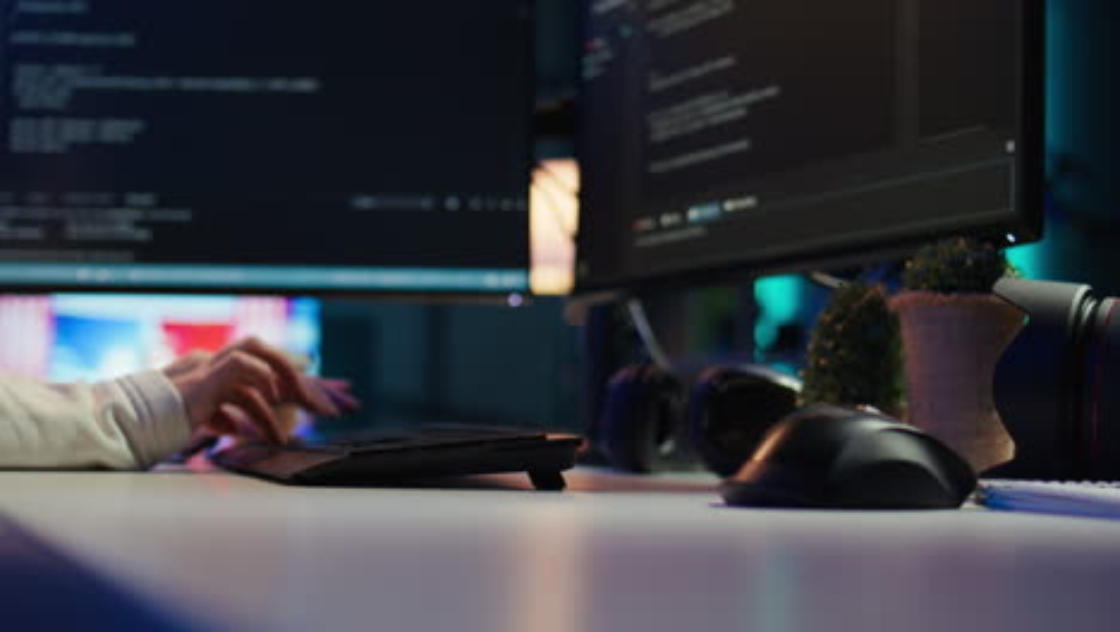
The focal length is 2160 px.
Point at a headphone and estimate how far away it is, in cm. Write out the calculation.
Position in the image: (690, 415)
Endpoints: (599, 429), (795, 400)
Apparent span = sqrt((795 - 599)^2 + (429 - 400)^2) = 198 px
Physical span ≈ 13.5 cm
Distance from the camera = focal length * physical span / apparent span = 2160 * 13.5 / 198 = 147.3 cm
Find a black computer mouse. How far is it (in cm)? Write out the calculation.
Position in the image: (850, 465)
Endpoints: (745, 463), (970, 468)
Apparent span = sqrt((970 - 745)^2 + (468 - 463)^2) = 225 px
Physical span ≈ 10.9 cm
Distance from the camera = focal length * physical span / apparent span = 2160 * 10.9 / 225 = 104.6 cm
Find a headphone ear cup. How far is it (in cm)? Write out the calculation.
Position in the image: (735, 412)
Endpoints: (697, 453), (776, 372)
Apparent span = sqrt((776 - 697)^2 + (453 - 372)^2) = 113 px
Physical span ≈ 7.6 cm
Distance from the camera = focal length * physical span / apparent span = 2160 * 7.6 / 113 = 145.3 cm
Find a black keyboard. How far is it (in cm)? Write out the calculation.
Position in the image: (405, 458)
Endpoints: (214, 458), (573, 453)
Apparent span = sqrt((573 - 214)^2 + (458 - 453)^2) = 359 px
Physical span ≈ 20.6 cm
Distance from the camera = focal length * physical span / apparent span = 2160 * 20.6 / 359 = 123.9 cm
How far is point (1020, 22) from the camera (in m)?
1.217
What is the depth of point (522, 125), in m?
1.827
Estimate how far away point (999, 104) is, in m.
1.231
